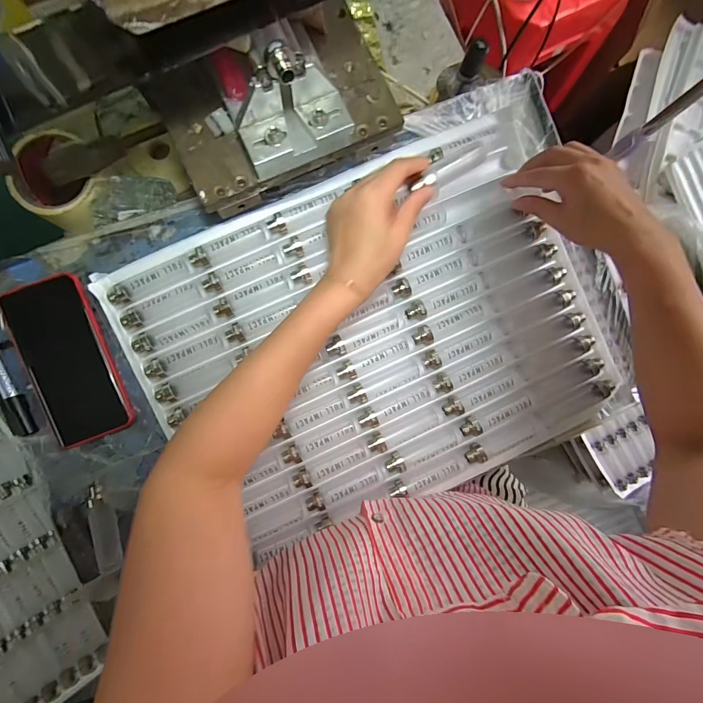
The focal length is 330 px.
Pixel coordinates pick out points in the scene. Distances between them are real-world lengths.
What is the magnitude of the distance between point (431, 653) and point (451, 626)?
0.018m

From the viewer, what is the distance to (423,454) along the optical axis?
0.341 meters

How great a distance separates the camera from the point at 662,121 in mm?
641

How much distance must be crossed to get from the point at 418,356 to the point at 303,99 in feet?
0.826

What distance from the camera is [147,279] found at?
0.315 metres

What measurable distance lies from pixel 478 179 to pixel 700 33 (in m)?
0.847

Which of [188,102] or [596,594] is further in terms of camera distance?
[188,102]

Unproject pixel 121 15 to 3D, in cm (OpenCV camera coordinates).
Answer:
(-12.5, -18.2, 17.9)

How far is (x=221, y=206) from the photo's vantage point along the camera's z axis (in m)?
0.298

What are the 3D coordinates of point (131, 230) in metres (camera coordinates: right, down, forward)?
(-0.224, -0.123, 0.333)

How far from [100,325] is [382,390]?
0.944ft

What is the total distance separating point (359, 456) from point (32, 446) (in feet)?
1.052

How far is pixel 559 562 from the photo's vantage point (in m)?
0.193

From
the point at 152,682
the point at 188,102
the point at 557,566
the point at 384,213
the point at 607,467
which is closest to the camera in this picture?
the point at 152,682

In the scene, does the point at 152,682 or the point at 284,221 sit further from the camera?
the point at 284,221

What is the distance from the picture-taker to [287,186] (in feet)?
1.117

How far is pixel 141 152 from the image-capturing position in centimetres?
39.1

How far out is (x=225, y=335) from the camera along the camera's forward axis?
1.073 ft

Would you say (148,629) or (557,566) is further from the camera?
(557,566)

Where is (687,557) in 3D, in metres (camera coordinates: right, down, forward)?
(0.190, 0.117, 0.189)

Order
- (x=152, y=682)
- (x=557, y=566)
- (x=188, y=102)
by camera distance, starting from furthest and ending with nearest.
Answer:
(x=188, y=102) → (x=557, y=566) → (x=152, y=682)

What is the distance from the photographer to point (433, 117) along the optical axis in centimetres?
35.7

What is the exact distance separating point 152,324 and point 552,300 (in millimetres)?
416
